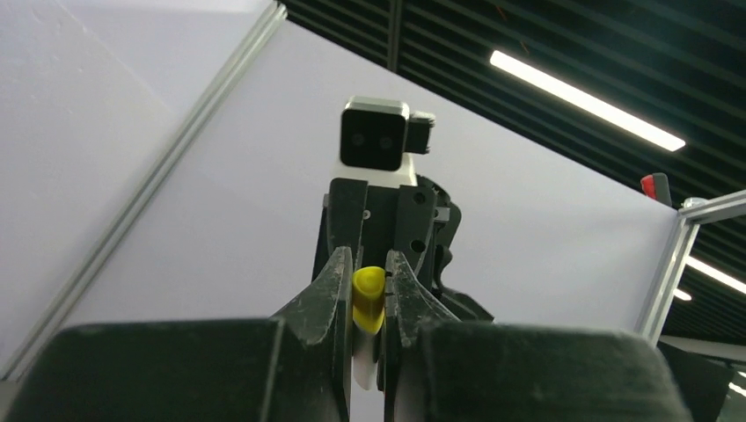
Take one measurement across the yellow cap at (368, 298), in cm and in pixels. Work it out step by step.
Physical size: about 2.1 cm
Edges: (368, 267), (368, 331)
Size in the image = 331 - 267 = 64 px
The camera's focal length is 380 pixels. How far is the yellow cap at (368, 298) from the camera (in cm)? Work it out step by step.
Depth = focal length * physical size / size in the image = 380 * 2.1 / 64 = 12.5 cm
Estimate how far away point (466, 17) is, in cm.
230.5
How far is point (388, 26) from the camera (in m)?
2.61
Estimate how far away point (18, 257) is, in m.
0.61
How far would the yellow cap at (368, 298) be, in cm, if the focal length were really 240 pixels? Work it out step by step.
Depth = focal length * physical size / size in the image = 240 * 2.1 / 64 = 7.9 cm
